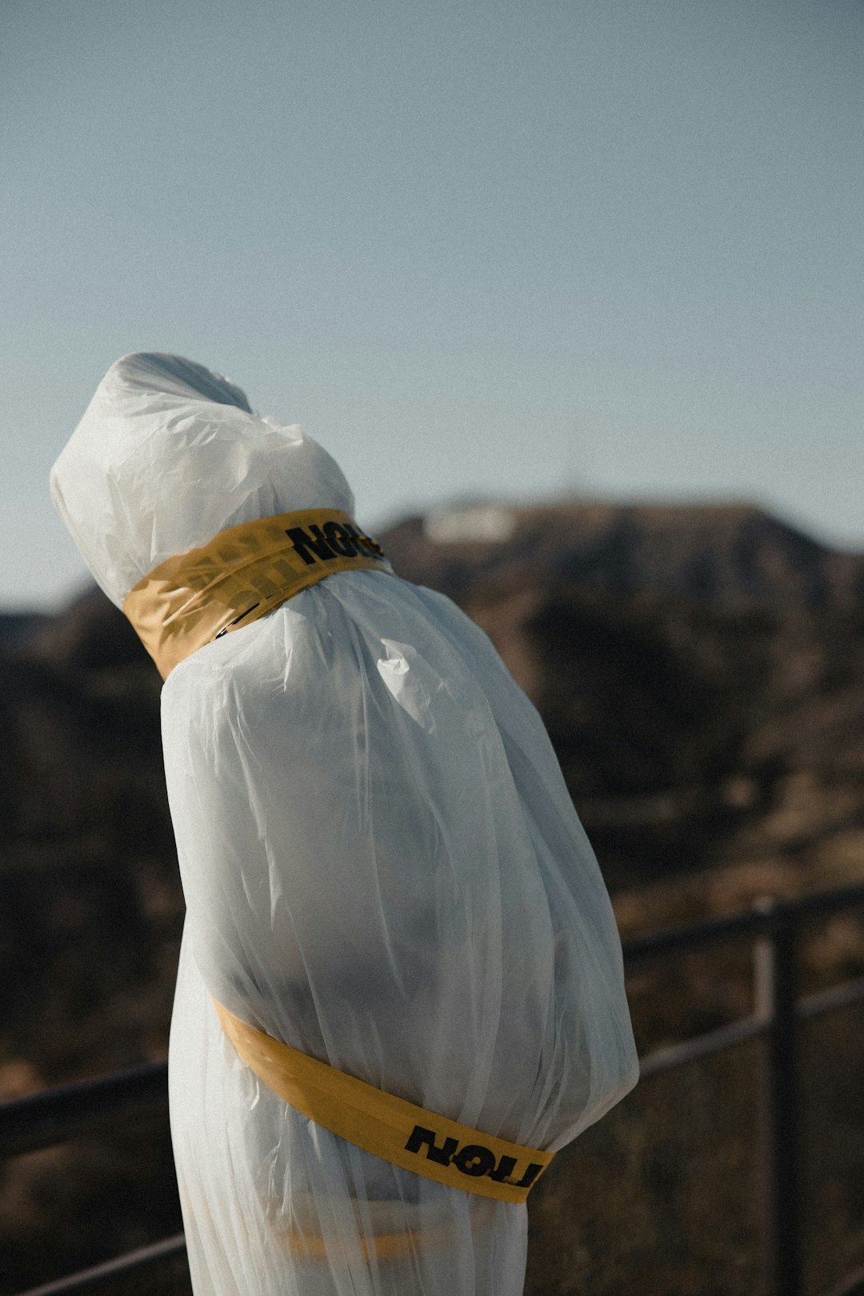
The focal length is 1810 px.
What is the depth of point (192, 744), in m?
1.61
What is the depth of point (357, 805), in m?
1.63
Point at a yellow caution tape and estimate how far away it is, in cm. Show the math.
Pixel: (387, 1120)
Edge pixels: (219, 1019), (530, 1187)
Size in the image = √((530 - 219)² + (1187 - 1019)²) = 353 px
Actual size ≈ 32.0 cm
Depth = focal length · actual size / size in the image = 1810 · 32.0 / 353 = 164.1 cm
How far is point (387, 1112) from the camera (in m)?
1.63
